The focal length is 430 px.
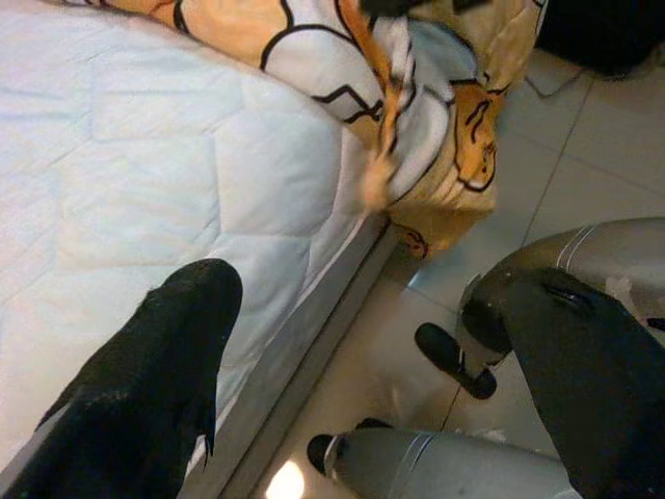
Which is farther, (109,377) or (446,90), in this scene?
(446,90)

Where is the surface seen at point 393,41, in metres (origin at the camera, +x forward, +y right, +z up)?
(0.354, 0.046, 0.179)

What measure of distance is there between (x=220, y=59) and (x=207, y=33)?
0.081 feet

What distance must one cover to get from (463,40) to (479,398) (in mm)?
654

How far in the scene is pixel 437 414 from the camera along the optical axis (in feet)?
2.690

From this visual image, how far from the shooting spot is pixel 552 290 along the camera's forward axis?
0.084 m

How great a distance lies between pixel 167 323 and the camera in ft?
0.233

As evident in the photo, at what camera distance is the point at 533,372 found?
8.7 centimetres

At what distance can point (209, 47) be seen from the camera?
1.211 feet

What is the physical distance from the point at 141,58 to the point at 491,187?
0.396 meters

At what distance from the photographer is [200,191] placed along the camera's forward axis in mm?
325

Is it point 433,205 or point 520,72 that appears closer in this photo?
point 433,205

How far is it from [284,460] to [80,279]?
2.018 ft

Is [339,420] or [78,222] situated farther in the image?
[339,420]

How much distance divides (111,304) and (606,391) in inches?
11.61

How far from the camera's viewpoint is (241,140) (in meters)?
0.343

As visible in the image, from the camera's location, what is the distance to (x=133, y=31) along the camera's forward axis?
14.68 inches

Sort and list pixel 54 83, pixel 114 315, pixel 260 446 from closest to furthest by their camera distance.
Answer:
pixel 114 315 → pixel 54 83 → pixel 260 446

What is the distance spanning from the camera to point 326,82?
14.15 inches

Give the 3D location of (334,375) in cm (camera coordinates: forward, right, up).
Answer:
(83.9, -0.8, -24.2)

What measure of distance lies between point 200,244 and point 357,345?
1.958 feet

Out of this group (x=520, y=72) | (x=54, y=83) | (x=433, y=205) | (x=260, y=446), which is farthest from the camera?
(x=520, y=72)

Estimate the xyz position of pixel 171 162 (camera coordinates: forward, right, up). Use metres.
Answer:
(0.326, -0.128, 0.070)
